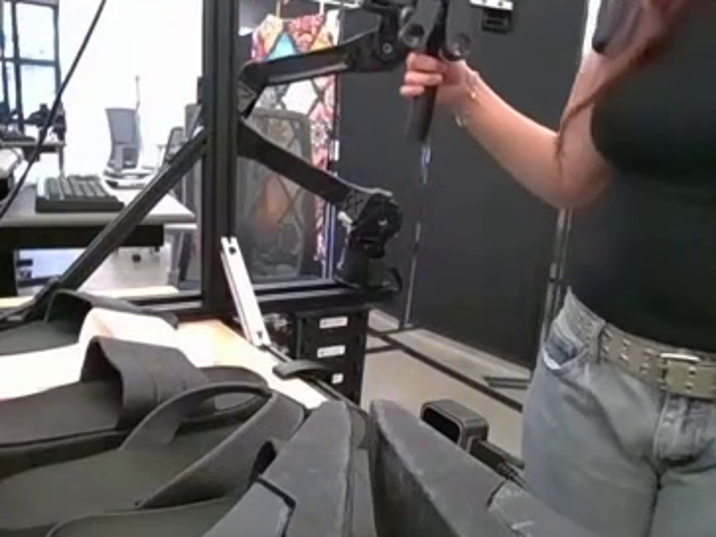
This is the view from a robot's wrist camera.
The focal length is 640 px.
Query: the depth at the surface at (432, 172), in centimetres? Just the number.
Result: 335.6
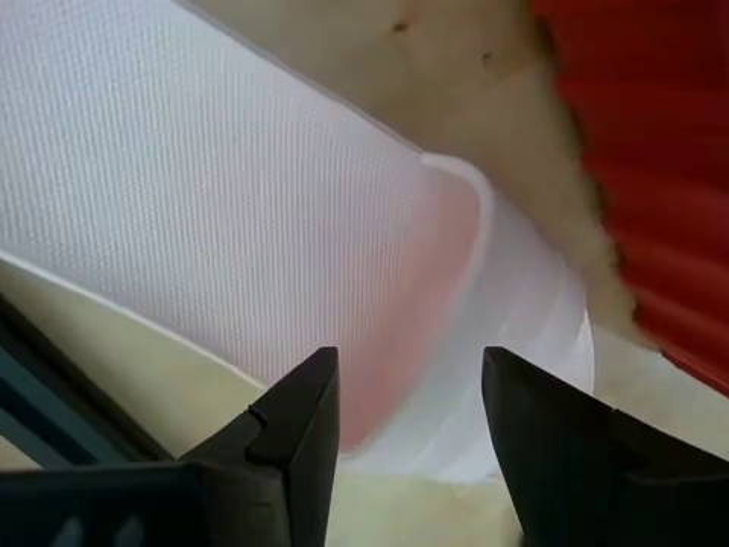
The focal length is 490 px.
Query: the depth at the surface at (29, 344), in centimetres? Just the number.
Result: 15.5
